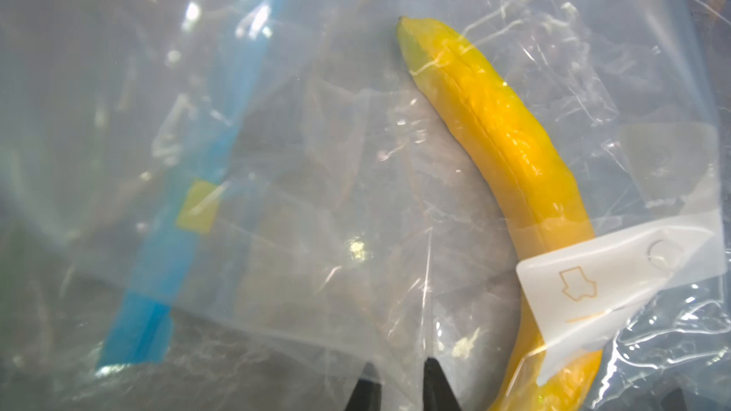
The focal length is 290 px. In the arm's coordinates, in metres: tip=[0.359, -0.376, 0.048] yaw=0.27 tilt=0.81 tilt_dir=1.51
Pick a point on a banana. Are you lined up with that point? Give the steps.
Banana: pixel (486, 116)
Where the gripper would land if lowered straight down: (382, 358)
Offset right in the image ≈ 0.038 m
Offset up in the image ≈ 0.097 m
Image right, in the arm's axes = (cos(yaw), sin(yaw)) = (cos(0.27), sin(0.27)) = (0.964, 0.267)
Image up, in the arm's axes = (-sin(yaw), cos(yaw)) = (-0.267, 0.964)
Move = offset right × image right + offset up × image up = 0.038 × (0.964, 0.267) + 0.097 × (-0.267, 0.964) = (0.011, 0.104) m
Target = tip + move = (0.359, -0.376) + (0.011, 0.104) = (0.370, -0.272) m
Distance to move = √(0.011² + 0.104²) = 0.105 m
Lined up (within 0.02 m)? 0.105 ≥ 0.02, so no
